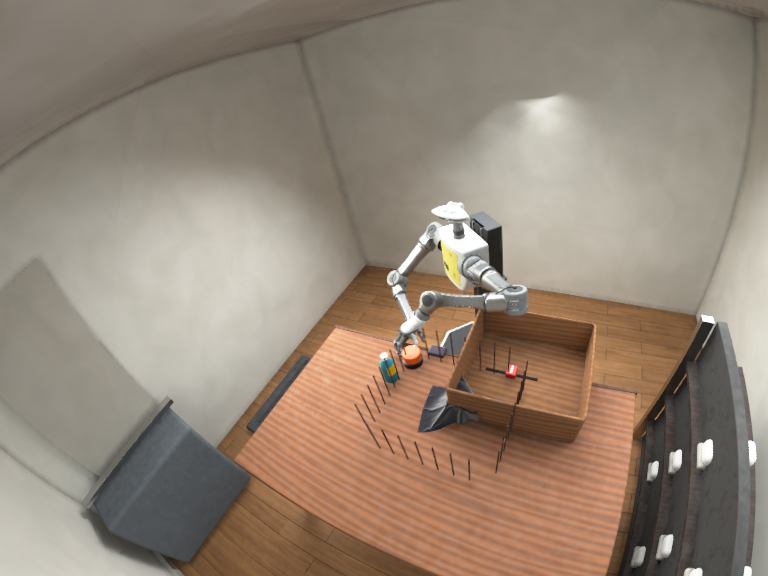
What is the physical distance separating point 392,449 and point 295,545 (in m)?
1.210

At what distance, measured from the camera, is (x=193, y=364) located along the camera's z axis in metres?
2.185

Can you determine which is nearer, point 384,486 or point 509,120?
point 384,486

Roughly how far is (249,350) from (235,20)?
235.5 centimetres

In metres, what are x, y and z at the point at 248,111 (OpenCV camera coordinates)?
(-1.035, -1.348, 2.235)

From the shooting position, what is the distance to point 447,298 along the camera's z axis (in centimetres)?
139.8

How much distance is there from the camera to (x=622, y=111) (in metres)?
1.702

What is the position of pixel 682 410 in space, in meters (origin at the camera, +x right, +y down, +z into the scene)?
(1.515, 0.622, 1.189)

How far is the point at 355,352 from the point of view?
73.28 inches

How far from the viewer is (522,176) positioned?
7.947 feet

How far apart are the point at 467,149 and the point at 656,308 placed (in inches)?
88.11

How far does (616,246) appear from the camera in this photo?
2343 mm

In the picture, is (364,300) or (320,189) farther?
(364,300)

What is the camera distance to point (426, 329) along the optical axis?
9.769 feet

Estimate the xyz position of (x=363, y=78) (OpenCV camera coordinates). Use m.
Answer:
(-0.170, -1.739, 2.473)

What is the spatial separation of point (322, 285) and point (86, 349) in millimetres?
2262

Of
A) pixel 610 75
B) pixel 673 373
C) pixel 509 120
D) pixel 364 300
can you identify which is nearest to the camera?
pixel 673 373

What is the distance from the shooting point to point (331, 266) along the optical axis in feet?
11.309

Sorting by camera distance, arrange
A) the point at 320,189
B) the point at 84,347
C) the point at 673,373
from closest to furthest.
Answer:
the point at 673,373 < the point at 84,347 < the point at 320,189

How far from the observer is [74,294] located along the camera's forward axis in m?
1.382

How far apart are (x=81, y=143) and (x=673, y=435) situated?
3.533 meters

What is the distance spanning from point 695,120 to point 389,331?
302.8cm

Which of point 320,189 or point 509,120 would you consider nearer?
point 509,120
